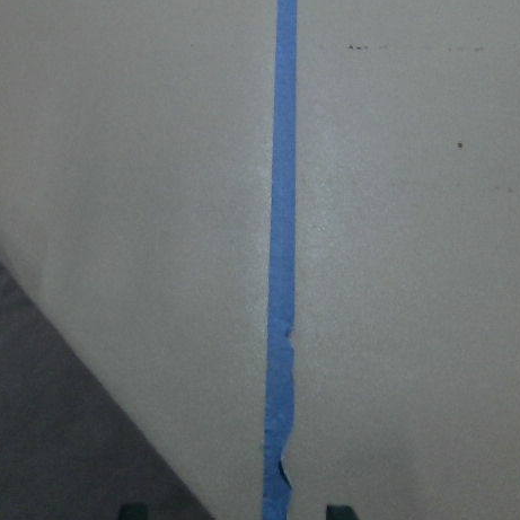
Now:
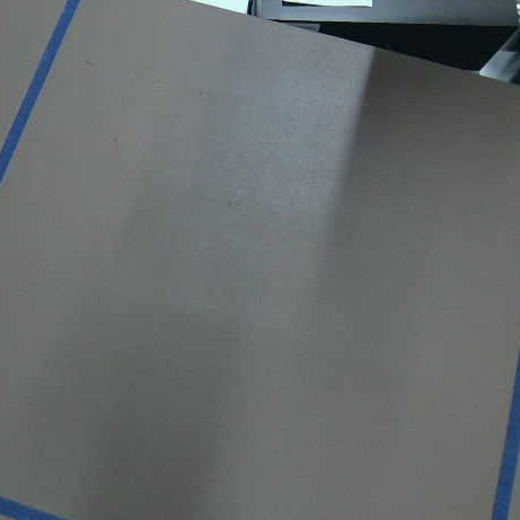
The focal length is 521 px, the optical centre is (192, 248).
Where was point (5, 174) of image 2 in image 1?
[292, 240]
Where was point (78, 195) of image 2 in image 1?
[443, 246]
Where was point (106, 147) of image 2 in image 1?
[446, 158]
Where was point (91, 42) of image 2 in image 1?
[338, 23]
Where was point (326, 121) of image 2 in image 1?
out of view
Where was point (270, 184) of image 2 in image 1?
out of view
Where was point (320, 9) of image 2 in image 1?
out of view
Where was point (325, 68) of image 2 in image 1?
out of view
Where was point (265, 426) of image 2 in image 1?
out of view
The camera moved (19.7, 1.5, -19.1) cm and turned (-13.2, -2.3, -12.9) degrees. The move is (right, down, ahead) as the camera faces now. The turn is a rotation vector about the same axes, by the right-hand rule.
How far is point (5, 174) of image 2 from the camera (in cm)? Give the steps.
Match in image 1: (292, 240)
Lens distortion: small
Corrected for the turn = (292, 240) rotated by (13.2, 2.3, 12.9) degrees = (330, 144)
Disparity in x = 330 - 5 = 325 px
Pixels from centre = 330 - 192 = 138 px
Depth = (focal length · move right - pixels from centre · move ahead) / disparity = (521 · 19.7 - 138 · (-19.1)) / 325 = (10263.7 - (-2635.8)) / 325 = 12899.5 / 325 = 39.7 cm
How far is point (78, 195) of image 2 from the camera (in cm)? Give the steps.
Match in image 1: (443, 246)
Lens distortion: small
Corrected for the turn = (443, 246) rotated by (13.2, 2.3, 12.9) degrees = (481, 185)
Disparity in x = 481 - 78 = 403 px
Pixels from centre = 481 - 192 = 289 px
Depth = (focal length · move right - pixels from centre · move ahead) / disparity = (521 · 19.7 - 289 · (-19.1)) / 403 = (10263.7 - (-5519.9)) / 403 = 15783.6 / 403 = 39.2 cm
